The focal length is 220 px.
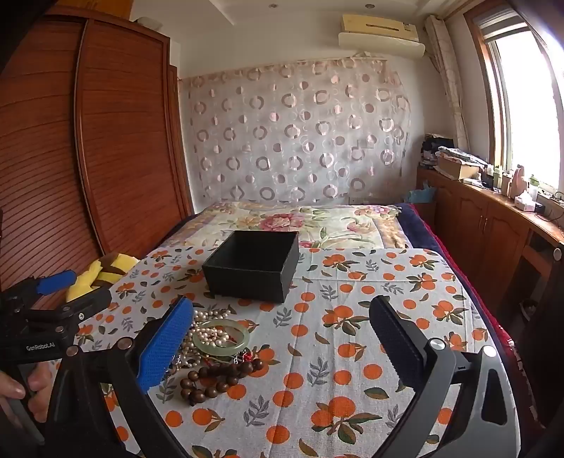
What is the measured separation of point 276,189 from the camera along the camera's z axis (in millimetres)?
2218

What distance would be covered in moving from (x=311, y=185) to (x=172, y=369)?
6.926 ft

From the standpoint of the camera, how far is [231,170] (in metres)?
2.196

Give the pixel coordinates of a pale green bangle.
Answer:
[221,340]

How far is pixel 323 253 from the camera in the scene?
426 millimetres

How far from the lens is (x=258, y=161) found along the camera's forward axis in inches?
83.38

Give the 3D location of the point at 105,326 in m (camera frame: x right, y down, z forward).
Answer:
(-0.301, 0.153, 0.259)

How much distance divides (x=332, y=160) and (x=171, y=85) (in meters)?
1.595

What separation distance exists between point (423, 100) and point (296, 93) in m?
1.320

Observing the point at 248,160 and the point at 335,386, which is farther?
the point at 248,160

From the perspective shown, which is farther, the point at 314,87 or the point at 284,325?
the point at 314,87

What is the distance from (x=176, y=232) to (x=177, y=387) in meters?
1.123

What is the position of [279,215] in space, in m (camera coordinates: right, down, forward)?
(-0.009, -0.146, 1.394)

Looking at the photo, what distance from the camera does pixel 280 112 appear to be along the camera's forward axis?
1.862 m

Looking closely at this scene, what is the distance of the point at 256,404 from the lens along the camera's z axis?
0.171 metres

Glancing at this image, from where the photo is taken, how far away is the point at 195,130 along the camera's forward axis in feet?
6.673

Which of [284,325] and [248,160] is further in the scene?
[248,160]

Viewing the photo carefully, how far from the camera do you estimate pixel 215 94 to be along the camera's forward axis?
1841mm
